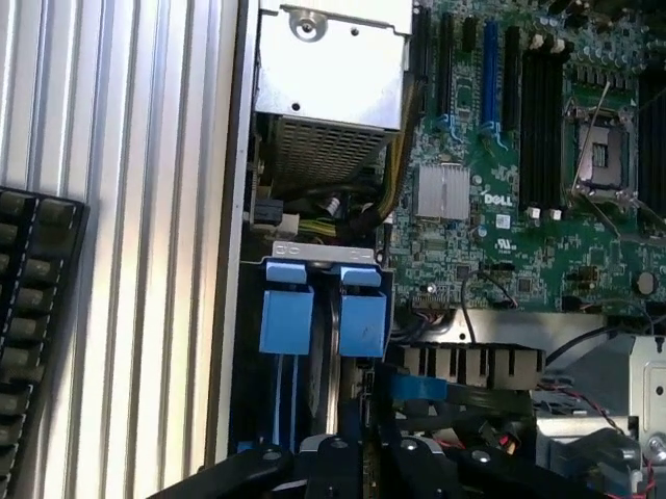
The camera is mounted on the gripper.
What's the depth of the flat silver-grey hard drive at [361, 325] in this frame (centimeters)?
That's 17.6 centimeters.
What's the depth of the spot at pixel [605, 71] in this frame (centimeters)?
That's 36.8 centimeters.
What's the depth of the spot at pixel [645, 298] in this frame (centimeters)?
That's 36.5 centimeters.
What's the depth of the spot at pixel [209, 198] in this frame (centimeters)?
That's 32.2 centimeters.
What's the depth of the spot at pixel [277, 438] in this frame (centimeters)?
That's 19.2 centimeters.
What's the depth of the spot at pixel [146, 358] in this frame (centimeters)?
That's 30.8 centimeters.
